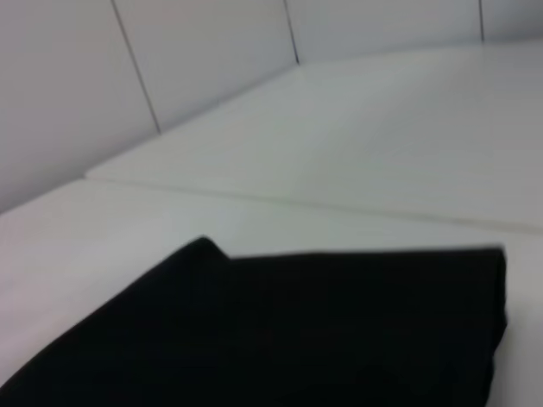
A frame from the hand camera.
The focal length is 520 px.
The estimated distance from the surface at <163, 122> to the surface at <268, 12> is 33.8cm.
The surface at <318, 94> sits 98.6cm from the camera.
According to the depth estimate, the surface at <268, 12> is 108.3cm from the camera.
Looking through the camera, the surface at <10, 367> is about 38.9cm away.
